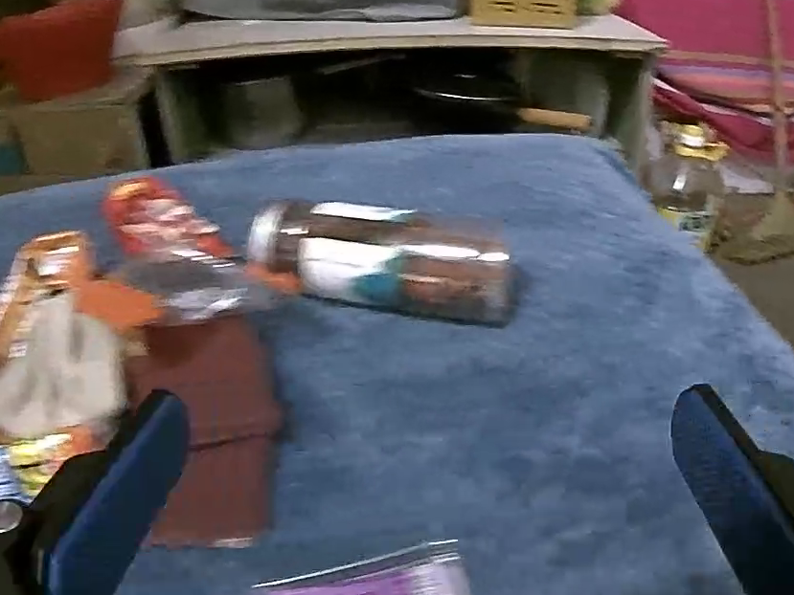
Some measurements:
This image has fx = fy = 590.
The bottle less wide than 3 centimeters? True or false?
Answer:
false
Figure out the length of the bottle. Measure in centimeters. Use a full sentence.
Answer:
From one end to the other, the bottle is roughly 16 centimeters.
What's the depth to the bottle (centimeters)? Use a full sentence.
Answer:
The distance from the camera to the bottle is 32 centimeters.
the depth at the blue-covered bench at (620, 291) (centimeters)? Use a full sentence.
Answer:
The camera's distance to the blue-covered bench comes out to 35 centimeters.
